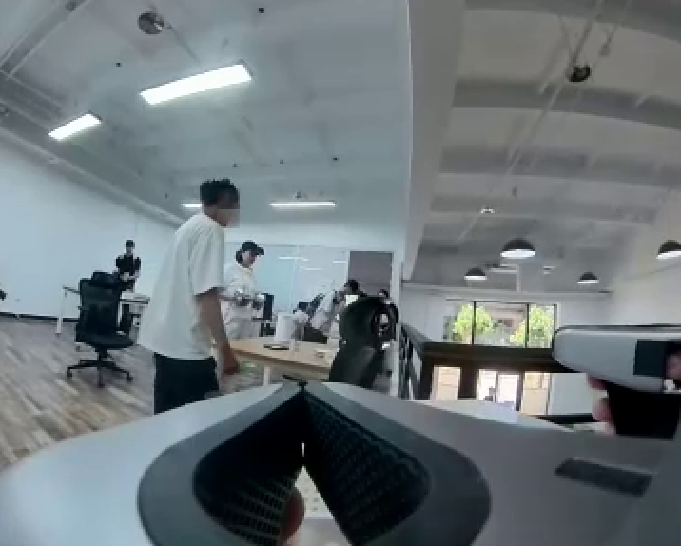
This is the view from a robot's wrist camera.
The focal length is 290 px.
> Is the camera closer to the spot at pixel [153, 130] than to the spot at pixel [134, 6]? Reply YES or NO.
NO.
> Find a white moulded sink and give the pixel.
I don't see any white moulded sink in this image.
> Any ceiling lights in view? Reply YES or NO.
YES.
